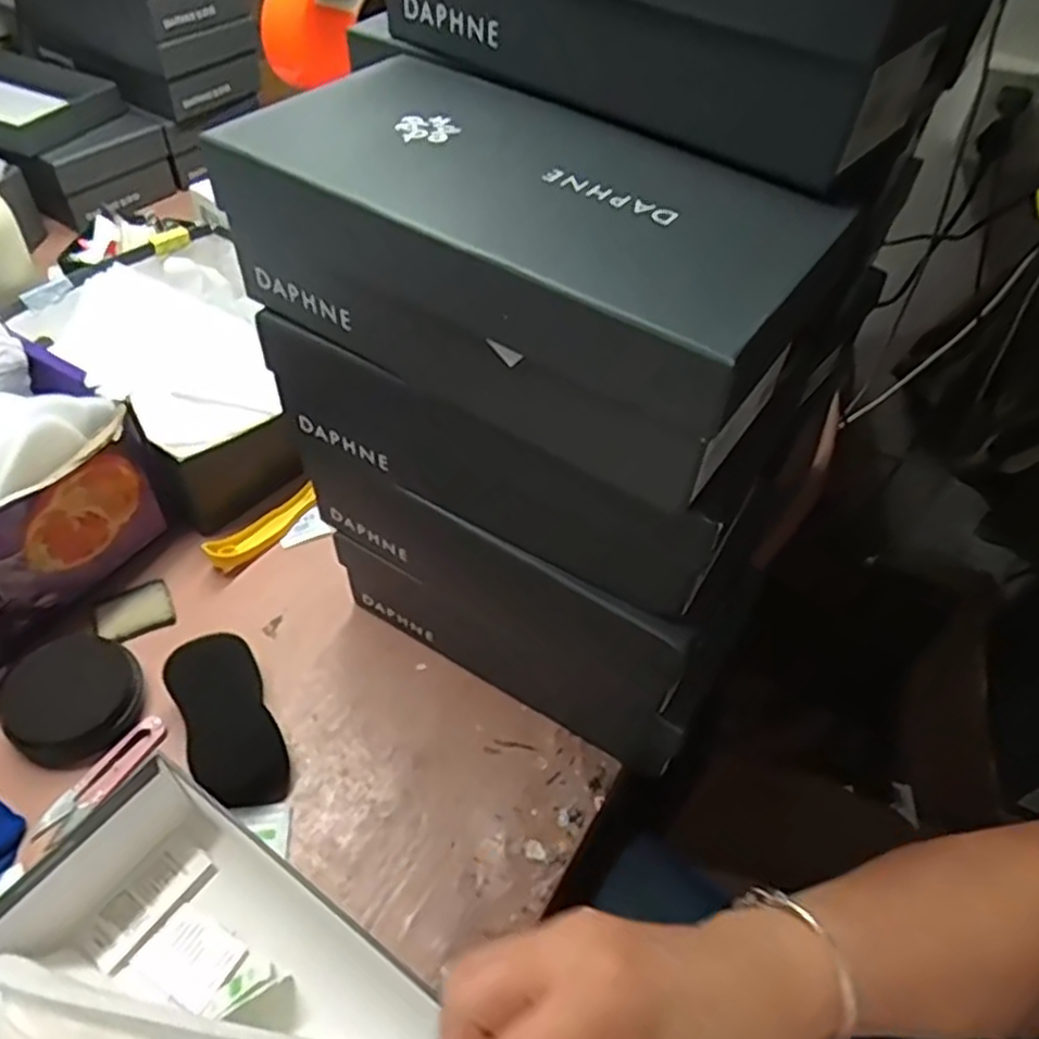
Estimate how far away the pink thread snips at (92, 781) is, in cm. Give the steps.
Edge pixels: (32, 842), (162, 720)
True size ≈ 12.8 cm
Apparent size = √((162 - 32)² + (842 - 720)²) = 178 px
Focal length ≈ 770 px
Depth = focal length × true size / apparent size = 770 × 12.8 / 178 = 55.4 cm
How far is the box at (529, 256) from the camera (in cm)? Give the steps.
Edge pixels: (211, 130), (765, 407)
True size ≈ 33.2 cm
Apparent size = √((765 - 211)² + (407 - 130)²) = 619 px
Depth = focal length × true size / apparent size = 770 × 33.2 / 619 = 41.3 cm
